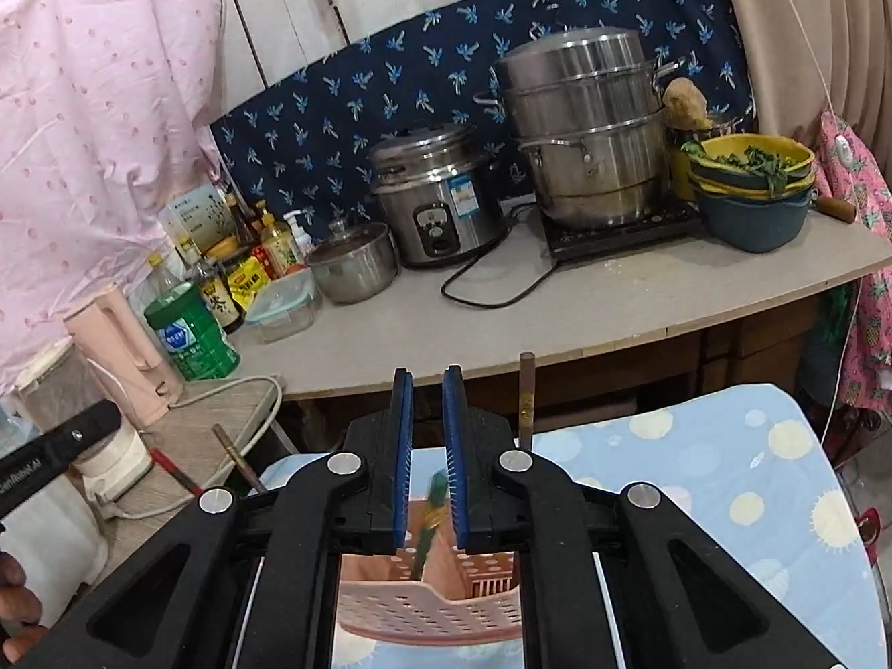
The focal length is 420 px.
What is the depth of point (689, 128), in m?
0.640
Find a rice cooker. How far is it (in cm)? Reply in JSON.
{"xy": [436, 193], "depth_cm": 75.6}
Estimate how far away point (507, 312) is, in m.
0.620
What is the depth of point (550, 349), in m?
0.507
